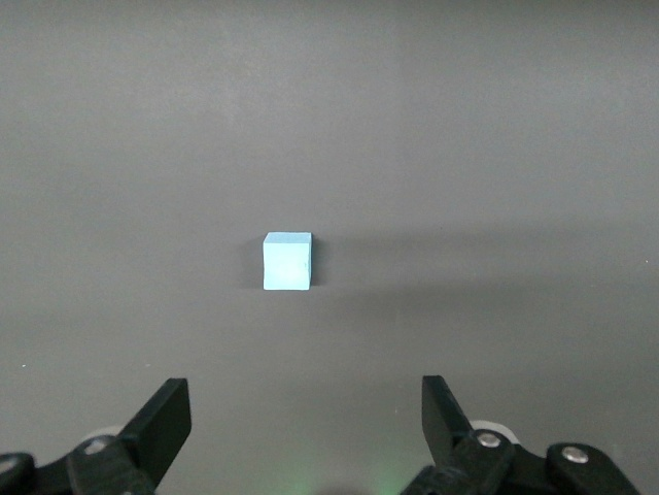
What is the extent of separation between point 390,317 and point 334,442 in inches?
9.20

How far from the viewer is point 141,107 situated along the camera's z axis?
50.7 cm

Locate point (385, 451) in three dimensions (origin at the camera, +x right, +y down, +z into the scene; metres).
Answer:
(0.086, 0.322, 0.643)

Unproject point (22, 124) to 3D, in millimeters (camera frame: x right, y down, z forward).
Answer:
(-401, -165, 511)

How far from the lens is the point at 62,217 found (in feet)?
1.780

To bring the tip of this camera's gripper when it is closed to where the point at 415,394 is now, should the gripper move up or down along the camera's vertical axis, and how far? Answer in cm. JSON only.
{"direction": "down", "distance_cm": 15.8}

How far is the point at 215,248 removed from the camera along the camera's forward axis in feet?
1.823

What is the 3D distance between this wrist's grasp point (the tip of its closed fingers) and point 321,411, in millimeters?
496

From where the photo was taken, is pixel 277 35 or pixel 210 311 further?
pixel 210 311

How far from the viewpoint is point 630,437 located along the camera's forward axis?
63.8cm

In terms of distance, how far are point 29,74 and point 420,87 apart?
1.613ft

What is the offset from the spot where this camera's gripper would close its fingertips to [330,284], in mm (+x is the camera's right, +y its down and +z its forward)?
(6, -17, 405)

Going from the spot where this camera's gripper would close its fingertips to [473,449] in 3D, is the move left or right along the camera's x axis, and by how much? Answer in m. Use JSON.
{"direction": "right", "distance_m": 0.047}

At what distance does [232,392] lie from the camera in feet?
2.013

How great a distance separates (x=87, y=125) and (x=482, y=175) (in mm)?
522

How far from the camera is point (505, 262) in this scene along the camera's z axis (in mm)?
562

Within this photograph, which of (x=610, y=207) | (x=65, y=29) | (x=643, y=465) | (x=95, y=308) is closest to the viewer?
(x=65, y=29)

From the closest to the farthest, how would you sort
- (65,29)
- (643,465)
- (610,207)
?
(65,29)
(610,207)
(643,465)

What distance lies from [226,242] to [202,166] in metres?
0.107

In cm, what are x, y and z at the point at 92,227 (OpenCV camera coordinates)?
(-33.2, -3.4, 54.7)

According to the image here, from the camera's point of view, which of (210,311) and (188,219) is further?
(210,311)

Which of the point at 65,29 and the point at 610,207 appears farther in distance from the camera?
the point at 610,207

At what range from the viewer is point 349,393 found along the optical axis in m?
0.615

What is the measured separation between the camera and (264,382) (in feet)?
1.999

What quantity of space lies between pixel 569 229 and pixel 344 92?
361mm

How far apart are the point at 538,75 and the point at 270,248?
0.400 metres

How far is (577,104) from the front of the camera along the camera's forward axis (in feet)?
1.667
